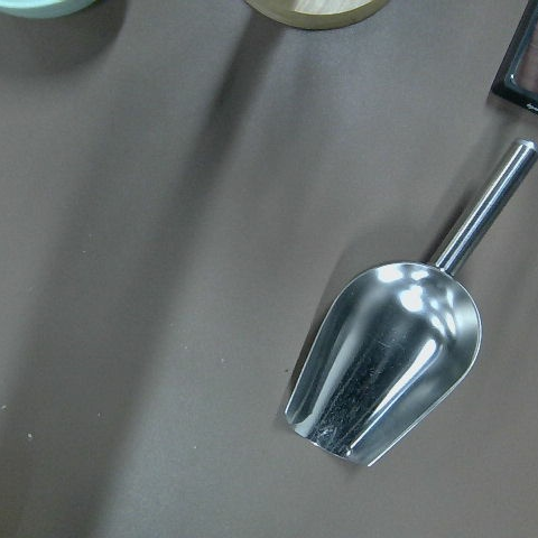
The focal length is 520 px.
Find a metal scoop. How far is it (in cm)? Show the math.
Pixel: (396, 344)
Opposite edges: (391, 263), (478, 349)
Size in the image = sqrt((478 - 391)^2 + (349 - 263)^2) = 122 px
Actual size ≈ 7.8 cm
Depth = focal length * actual size / size in the image = 520 * 7.8 / 122 = 33.2 cm
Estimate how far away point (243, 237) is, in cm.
36.1
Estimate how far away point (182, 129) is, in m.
0.357
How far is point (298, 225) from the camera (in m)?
0.363
